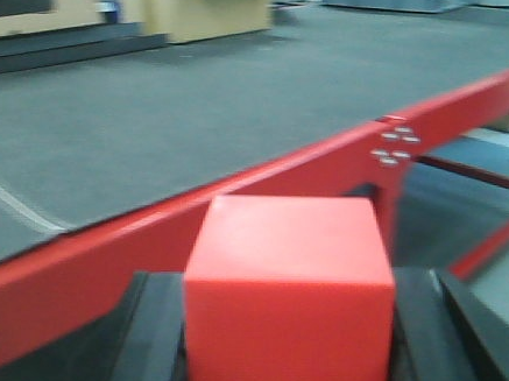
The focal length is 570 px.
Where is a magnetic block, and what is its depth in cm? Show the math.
Location: (288, 281)
Edge pixels: (187, 318), (392, 322)
Size in pixels = √((392 − 187)² + (322 − 318)²) = 205 px
True size ≈ 3.4 cm
Distance = focal length × true size ÷ size in pixels = 570 × 3.4 ÷ 205 = 9.5 cm
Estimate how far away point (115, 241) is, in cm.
64.8
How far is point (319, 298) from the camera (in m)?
0.095
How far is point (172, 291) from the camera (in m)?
0.105
